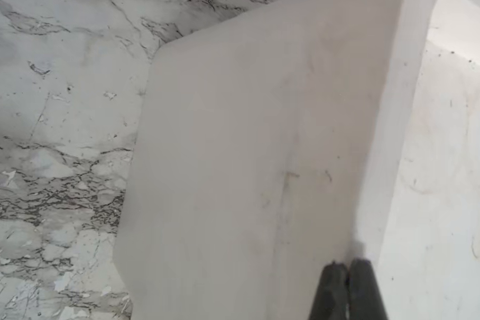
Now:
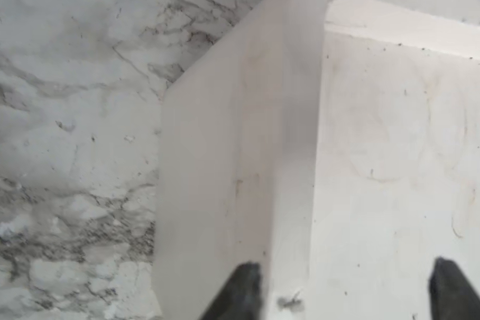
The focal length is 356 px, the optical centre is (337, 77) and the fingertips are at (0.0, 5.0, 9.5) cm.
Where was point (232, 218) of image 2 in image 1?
[275, 212]
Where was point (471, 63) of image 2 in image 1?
out of view
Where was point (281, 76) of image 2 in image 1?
[380, 69]
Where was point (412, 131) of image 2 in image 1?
[452, 144]
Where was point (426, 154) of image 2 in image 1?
[460, 170]
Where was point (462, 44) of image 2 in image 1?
out of view
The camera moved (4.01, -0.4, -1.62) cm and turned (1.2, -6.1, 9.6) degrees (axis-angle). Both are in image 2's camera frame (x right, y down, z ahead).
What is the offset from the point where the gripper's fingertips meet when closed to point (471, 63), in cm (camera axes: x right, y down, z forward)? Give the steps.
Match in image 1: out of view, so can't triangulate
Depth by eye ≈ 21.0 cm
Right of the camera = (x - centre x) · depth / focal length = (471 - 337) · 21.0 / 356 = 7.9 cm
Down from the camera = (y - centre y) · depth / focal length = (63 - 77) · 21.0 / 356 = -0.8 cm
From the fingertips = (right, down, depth) - fingertips = (7.9, -0.8, 21.0) - (0.0, 5.0, 9.5) = (7.9, -5.8, 11.5) cm
Would the fingertips close on that exact spot? no
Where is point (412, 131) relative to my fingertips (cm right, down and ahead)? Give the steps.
Match in image 1: (452, 144)
Lens distortion: small
With the camera's turn undone = (452, 144) rotated by (-1.2, 6.1, -9.6) degrees = (507, 130)
Disparity in x = 507 - 412 = 95 px
Pixels from centre = 507 - 337 = 170 px
Depth = (focal length · move right - pixels from centre · move ahead) / disparity = (356 · 4.01 - 170 · (-1.62)) / 95 = (1427.56 - (-275.4)) / 95 = 1702.96 / 95 = 17.9 cm
Right of the camera ≈ 3.8 cm
Down from the camera ≈ 2.5 cm
From the fingertips = (right, down, depth) - fingertips = (3.8, 2.5, 17.9) - (0.0, 5.0, 9.5) = (3.8, -2.5, 8.4) cm
Would the fingertips close on that exact spot? no
